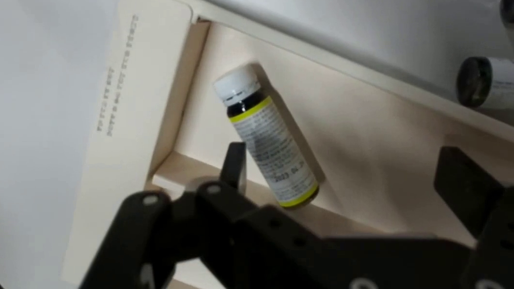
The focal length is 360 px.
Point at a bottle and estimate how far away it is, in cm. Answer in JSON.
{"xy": [275, 148], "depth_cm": 17.7}
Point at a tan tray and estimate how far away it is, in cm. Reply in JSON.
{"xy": [130, 100], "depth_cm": 17.1}
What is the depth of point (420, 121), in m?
0.19
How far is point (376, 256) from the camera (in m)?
0.09
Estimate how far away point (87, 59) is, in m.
0.20
